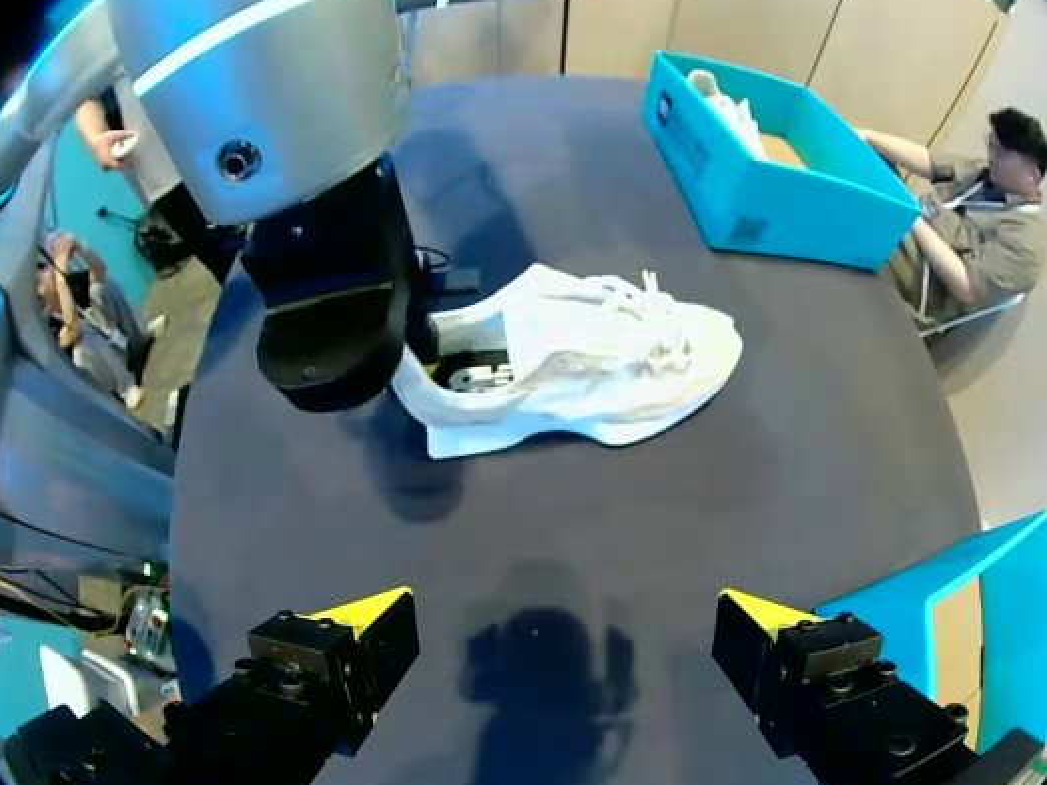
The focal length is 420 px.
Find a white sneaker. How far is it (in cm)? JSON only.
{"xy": [589, 373], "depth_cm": 27.7}
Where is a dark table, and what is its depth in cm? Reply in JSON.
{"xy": [700, 532], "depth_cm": 33.4}
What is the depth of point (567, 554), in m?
0.324
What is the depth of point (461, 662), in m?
0.289
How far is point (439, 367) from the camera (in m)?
0.322
